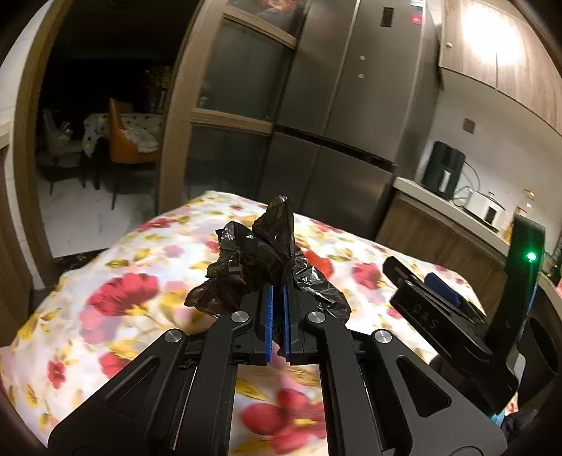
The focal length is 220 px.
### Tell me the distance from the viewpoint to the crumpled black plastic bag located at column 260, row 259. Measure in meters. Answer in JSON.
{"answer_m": 0.119}

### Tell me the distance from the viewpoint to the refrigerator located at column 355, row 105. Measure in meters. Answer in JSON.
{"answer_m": 0.808}

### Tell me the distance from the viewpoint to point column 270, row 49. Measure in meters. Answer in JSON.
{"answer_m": 0.957}

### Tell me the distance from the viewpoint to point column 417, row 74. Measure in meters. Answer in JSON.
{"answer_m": 0.580}

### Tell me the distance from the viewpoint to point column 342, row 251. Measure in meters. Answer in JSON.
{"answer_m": 0.411}

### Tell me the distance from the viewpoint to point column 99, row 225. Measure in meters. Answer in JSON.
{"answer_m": 1.176}

